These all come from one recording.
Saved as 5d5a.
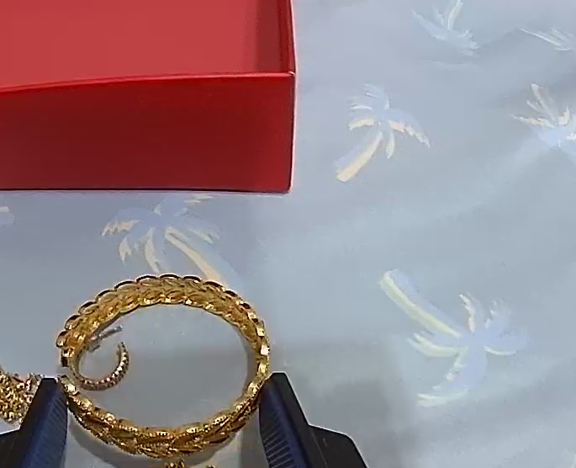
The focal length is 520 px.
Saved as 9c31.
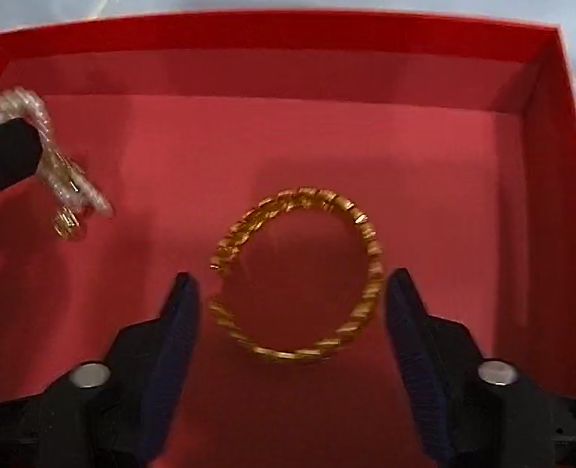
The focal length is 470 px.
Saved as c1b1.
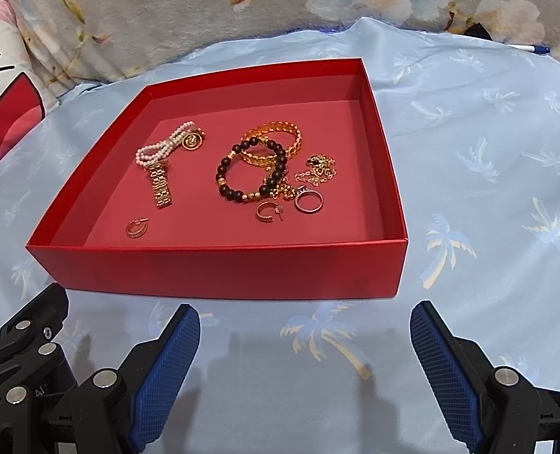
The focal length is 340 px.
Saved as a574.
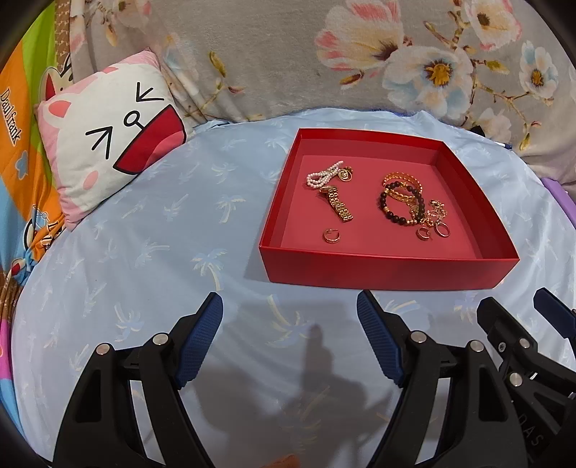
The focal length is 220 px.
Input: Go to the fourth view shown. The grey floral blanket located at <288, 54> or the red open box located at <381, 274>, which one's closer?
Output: The red open box.
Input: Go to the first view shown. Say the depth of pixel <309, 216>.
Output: About 7.0 inches.
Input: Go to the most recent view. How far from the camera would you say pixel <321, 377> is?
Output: About 5.2 inches.
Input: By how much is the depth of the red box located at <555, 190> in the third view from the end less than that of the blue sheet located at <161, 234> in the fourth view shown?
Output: 5.0 inches.
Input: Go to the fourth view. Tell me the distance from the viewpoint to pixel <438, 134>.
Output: About 13.0 inches.
